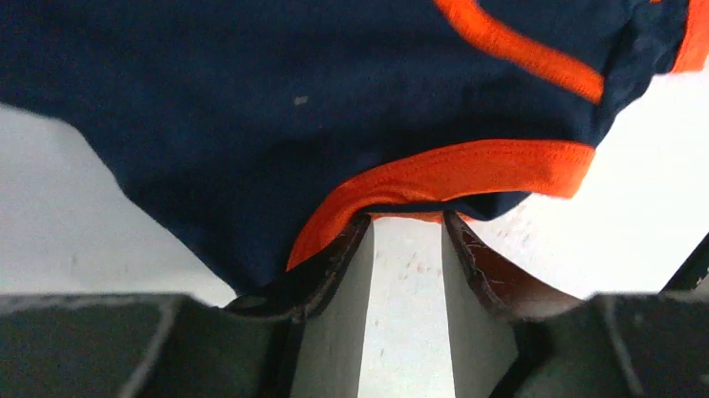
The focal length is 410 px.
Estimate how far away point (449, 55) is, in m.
0.138
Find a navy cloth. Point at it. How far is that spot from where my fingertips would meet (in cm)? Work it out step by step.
Where the fingertips would meet: at (403, 222), depth ≈ 14.9 cm
Navy cloth: at (254, 66), depth ≈ 11.8 cm
Ahead = object depth − fingertip depth = 11.8 − 14.9 = -3.1 cm
Right of the fingertips ≈ -4.3 cm
Down from the fingertips ≈ -4.9 cm
Total distance = √(ahead² + right² + down²) = √((-3.1)² + (-4.3)² + (-4.9)²) = 7.2 cm
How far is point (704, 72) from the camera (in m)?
0.216
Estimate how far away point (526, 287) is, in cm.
8.0
